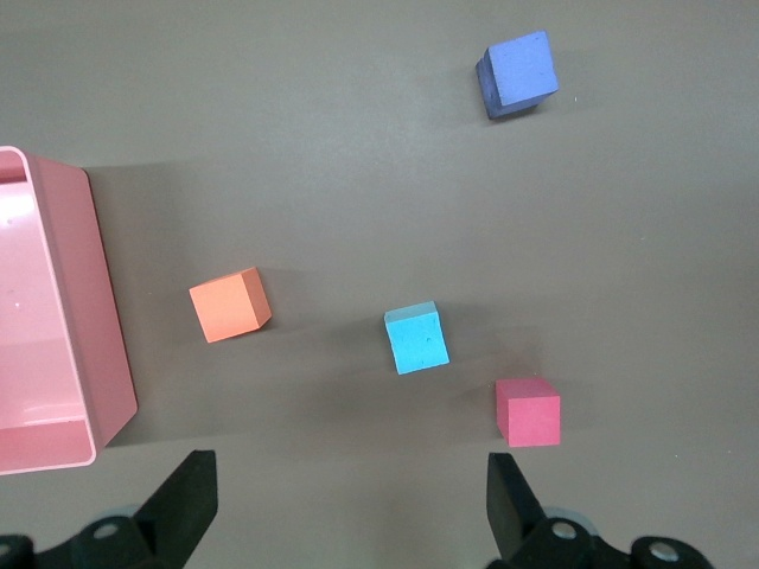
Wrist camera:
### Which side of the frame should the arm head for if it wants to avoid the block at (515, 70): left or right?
Left.

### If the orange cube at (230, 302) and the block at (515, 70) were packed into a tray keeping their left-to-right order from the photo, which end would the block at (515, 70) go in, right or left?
Right.

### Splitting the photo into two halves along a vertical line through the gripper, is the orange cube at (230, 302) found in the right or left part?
Left.

